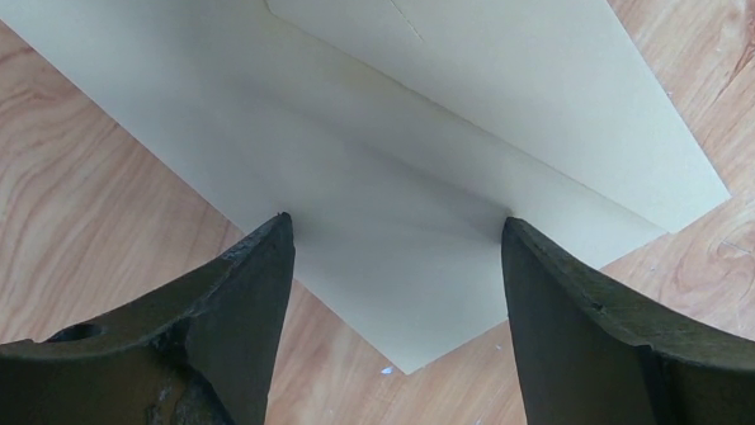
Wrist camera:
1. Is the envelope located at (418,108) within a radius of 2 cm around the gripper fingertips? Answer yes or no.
No
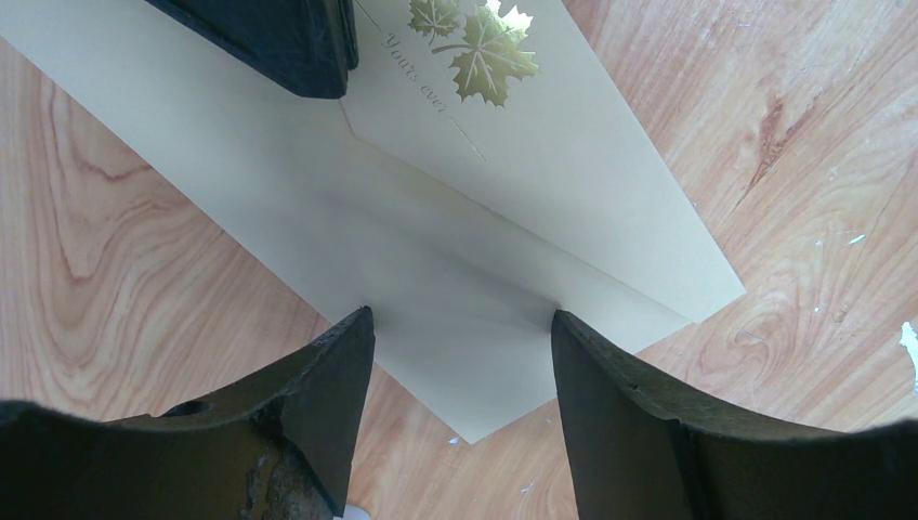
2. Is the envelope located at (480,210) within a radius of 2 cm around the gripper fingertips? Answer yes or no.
No
